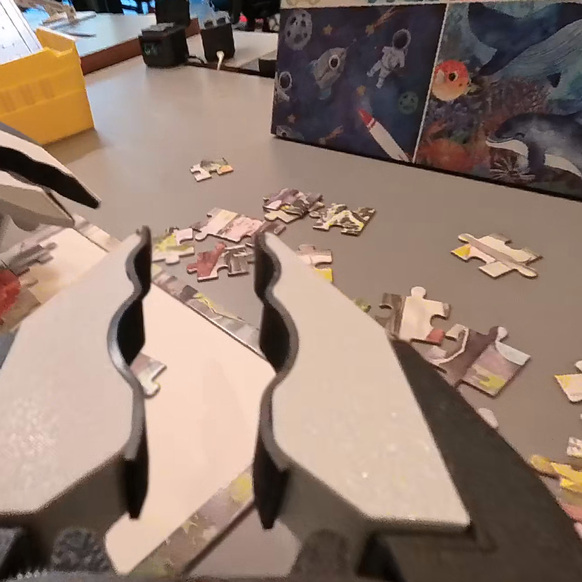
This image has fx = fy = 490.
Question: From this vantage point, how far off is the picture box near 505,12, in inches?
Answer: About 13.1 inches.

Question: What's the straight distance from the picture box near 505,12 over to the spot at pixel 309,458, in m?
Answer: About 0.353 metres.

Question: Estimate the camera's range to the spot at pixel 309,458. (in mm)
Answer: About 72 millimetres.

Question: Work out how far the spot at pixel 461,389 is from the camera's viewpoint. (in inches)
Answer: About 9.2 inches.

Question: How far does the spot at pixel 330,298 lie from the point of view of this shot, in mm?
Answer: About 107 millimetres.

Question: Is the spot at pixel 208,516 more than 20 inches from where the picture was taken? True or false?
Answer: False.

